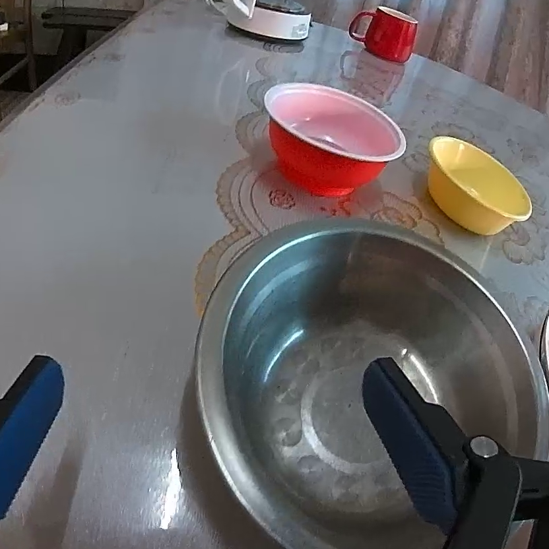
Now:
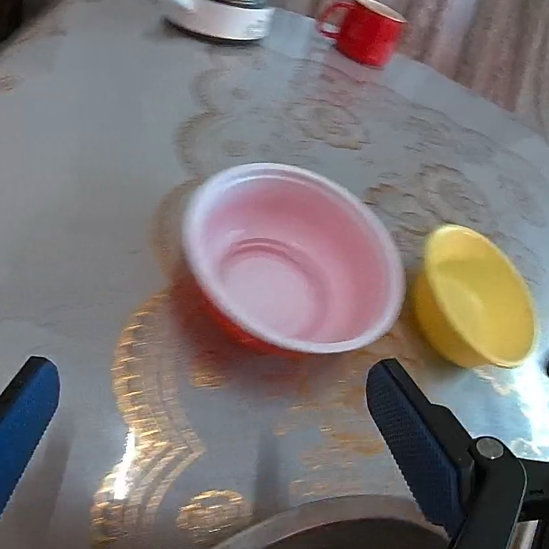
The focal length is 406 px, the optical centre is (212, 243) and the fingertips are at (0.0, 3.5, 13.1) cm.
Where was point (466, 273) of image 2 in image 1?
[471, 176]
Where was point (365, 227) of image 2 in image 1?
[383, 120]
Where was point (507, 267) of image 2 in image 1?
[508, 174]
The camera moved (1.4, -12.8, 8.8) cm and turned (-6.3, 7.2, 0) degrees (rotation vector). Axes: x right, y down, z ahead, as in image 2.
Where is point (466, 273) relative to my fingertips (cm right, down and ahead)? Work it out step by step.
Match in image 1: (471, 176)
Lens distortion: too large to triangulate
Depth by eye: about 27.9 cm
Right of the camera: about 20.3 cm
Down from the camera: about 2.4 cm
Offset = (right, down, depth) - fingertips = (20.3, 2.4, 27.9) - (0.0, 3.5, 13.1) = (20.3, -1.1, 14.8) cm
Between the fingers? no
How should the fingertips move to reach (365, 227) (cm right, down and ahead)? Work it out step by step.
Match in image 1: (383, 120)
Lens distortion: too large to triangulate
Depth by eye: about 22.2 cm
Right of the camera: about 8.8 cm
Down from the camera: about -1.0 cm
Offset = (right, down, depth) - fingertips = (8.8, -1.0, 22.2) - (0.0, 3.5, 13.1) = (8.8, -4.5, 9.1) cm
Between the fingers? no
